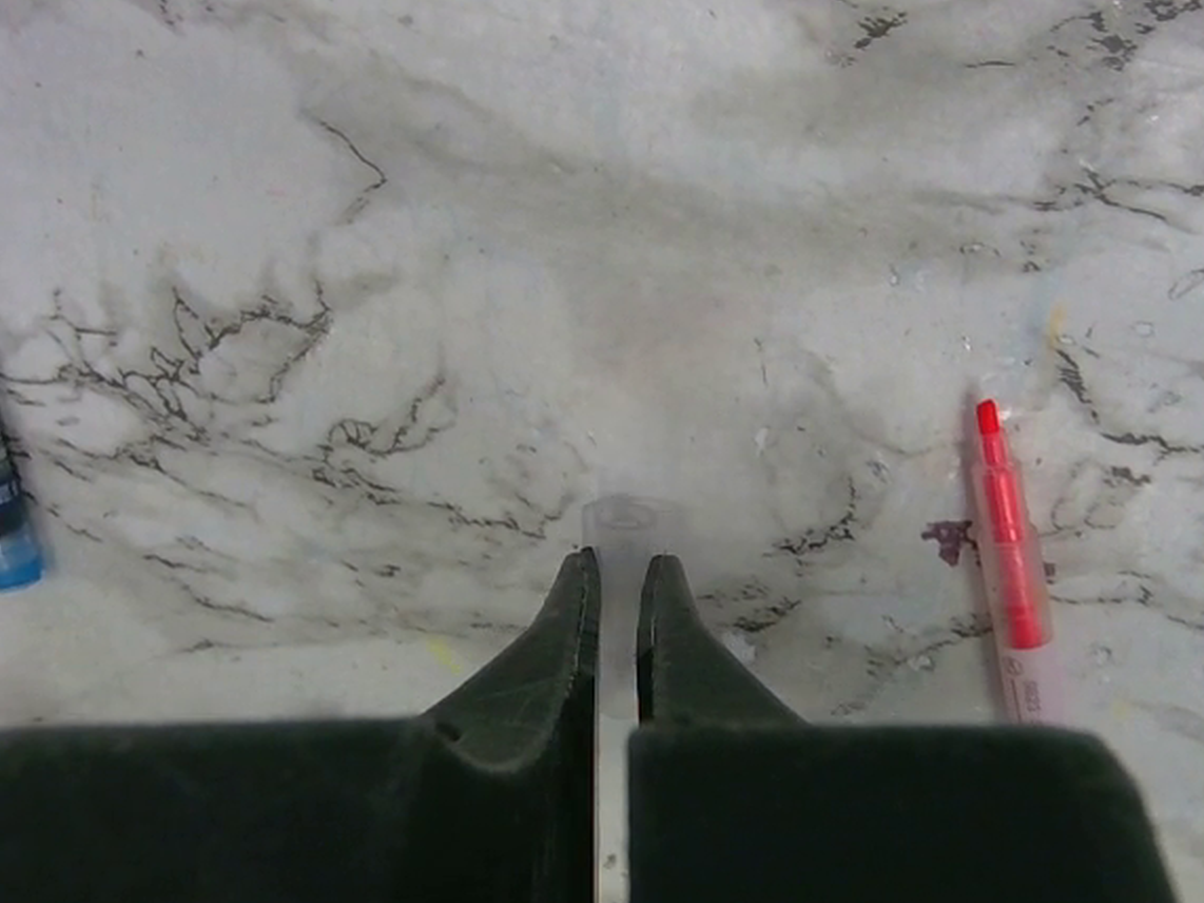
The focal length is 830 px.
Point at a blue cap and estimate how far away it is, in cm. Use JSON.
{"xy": [13, 555], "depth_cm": 17.1}
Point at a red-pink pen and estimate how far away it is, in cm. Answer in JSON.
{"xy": [1011, 547], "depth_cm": 14.1}
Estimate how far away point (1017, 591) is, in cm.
14.3
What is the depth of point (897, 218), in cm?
13.3
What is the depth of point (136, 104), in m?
0.141
